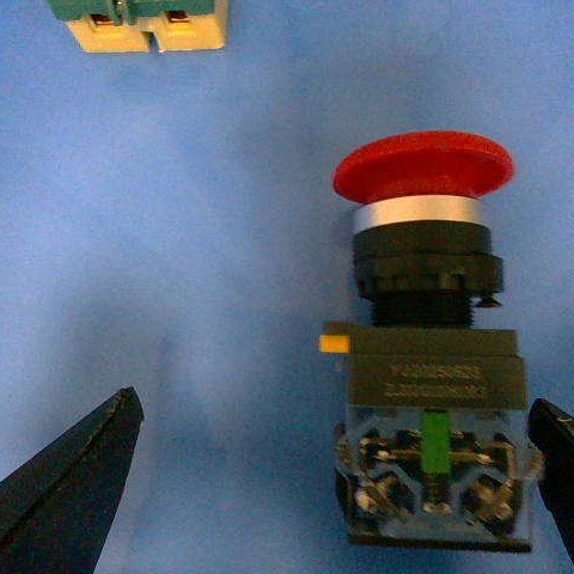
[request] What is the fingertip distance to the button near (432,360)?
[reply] 25 millimetres
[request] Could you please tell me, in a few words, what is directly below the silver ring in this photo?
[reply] A black threaded collar
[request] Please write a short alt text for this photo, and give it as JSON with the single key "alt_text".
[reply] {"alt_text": "A red mushroom-head push button with a black and clear switch body lying on a blue surface, with dark gripper fingers at the edges."}
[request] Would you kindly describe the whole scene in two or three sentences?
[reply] A push-button switch with a red mushroom-shaped head, a silver ring and a black body with a clear lower section lies on a plain blue surface. Part of a green and cream-coloured object is visible at the top left. Dark gripper fingers reach in from the lower left and the right edge.
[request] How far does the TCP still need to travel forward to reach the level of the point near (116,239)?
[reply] 46 millimetres
